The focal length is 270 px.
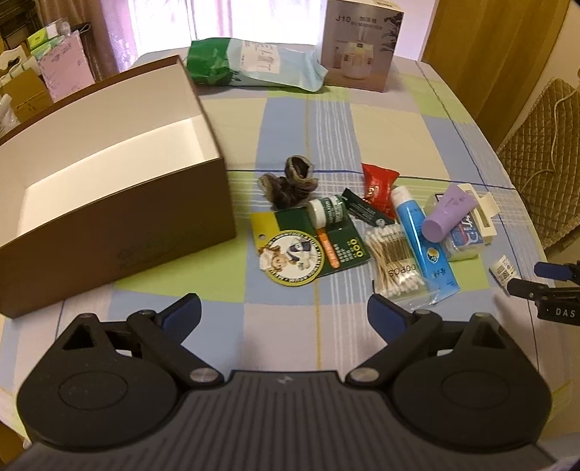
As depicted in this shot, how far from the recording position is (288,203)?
1.011 ft

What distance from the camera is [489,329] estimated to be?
0.074 m

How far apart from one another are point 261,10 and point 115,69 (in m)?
0.975

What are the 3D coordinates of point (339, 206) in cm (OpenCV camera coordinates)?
(5.2, -3.0, 28.4)

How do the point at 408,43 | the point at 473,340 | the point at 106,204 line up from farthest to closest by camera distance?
the point at 408,43 > the point at 106,204 > the point at 473,340

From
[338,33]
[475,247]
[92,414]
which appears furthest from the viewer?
[338,33]

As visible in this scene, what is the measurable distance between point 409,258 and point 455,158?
26.1 cm

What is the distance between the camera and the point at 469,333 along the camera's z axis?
0.073 meters

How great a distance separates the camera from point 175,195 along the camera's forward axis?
0.658 ft

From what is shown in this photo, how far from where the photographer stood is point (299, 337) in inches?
9.46

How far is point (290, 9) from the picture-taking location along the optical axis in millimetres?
1068

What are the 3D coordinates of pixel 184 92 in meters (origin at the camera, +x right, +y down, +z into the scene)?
(-0.157, -0.214, 0.347)

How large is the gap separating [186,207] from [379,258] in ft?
0.632

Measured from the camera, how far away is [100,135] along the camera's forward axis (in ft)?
1.077

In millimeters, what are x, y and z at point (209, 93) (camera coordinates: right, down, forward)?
(-146, -258, 435)

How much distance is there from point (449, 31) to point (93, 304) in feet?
3.082

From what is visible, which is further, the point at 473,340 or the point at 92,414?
the point at 473,340

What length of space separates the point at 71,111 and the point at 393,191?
18.01 inches

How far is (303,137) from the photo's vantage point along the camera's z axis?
14.98 inches

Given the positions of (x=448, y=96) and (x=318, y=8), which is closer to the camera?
(x=448, y=96)

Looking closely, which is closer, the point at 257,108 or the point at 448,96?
the point at 257,108

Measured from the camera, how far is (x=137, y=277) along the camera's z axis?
0.257m

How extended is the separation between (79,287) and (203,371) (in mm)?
265
